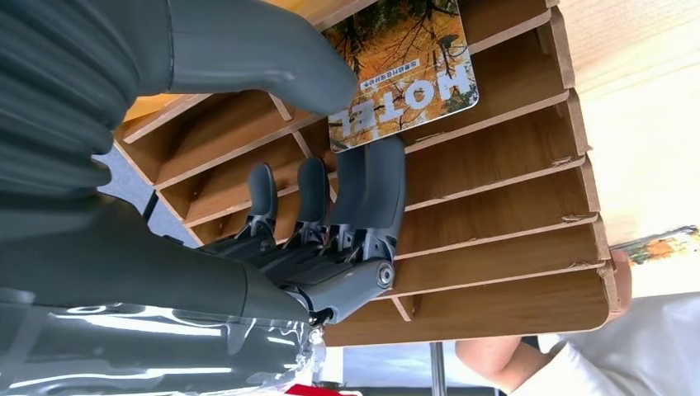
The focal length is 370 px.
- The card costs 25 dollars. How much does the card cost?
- 25 dollars.
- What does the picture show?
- A dark robotic hand holds a hotel card with an autumn tree design in front of a brown wooden rack with many slots.
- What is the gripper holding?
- A hotel card.
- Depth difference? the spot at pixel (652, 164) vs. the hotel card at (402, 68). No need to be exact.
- Estimated 135 millimeters.
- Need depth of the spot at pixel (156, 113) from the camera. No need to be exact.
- About 158 millimeters from the camera.
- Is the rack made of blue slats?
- No, the rack is brown.
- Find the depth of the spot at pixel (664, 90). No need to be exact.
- The camera is 201 millimeters from the spot at pixel (664, 90).
